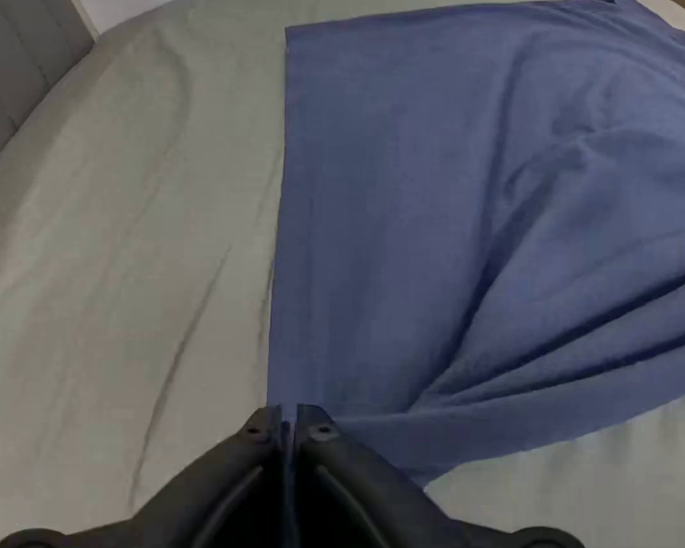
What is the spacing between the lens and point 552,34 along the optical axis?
0.976 ft

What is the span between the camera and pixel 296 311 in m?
0.18

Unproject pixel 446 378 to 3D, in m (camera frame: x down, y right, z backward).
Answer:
(0.045, 0.046, -0.151)

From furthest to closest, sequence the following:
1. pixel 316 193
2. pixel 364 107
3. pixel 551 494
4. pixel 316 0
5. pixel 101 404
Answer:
pixel 316 0 → pixel 364 107 → pixel 316 193 → pixel 101 404 → pixel 551 494

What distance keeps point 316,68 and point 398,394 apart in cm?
29.3

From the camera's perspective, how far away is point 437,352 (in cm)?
16.2

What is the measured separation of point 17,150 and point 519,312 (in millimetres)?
658

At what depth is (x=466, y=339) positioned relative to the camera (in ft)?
0.53

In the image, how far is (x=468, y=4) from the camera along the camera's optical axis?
0.36 metres

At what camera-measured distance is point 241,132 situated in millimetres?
271

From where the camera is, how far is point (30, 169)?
332mm

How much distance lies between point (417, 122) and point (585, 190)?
123mm

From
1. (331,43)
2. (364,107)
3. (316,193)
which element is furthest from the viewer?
(331,43)

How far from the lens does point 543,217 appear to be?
17.9cm

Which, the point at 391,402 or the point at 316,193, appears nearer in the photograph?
the point at 391,402

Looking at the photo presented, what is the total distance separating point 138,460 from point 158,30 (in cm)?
73.6

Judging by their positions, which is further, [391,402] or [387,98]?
[387,98]

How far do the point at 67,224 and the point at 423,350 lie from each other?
30.0cm

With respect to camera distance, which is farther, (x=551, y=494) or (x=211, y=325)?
(x=211, y=325)

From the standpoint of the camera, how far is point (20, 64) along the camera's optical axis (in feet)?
1.48

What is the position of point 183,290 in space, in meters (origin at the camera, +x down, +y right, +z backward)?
(0.010, -0.092, -0.199)

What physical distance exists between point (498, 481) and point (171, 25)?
0.79 m

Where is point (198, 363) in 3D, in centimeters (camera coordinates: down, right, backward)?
(4.7, -7.3, -17.4)
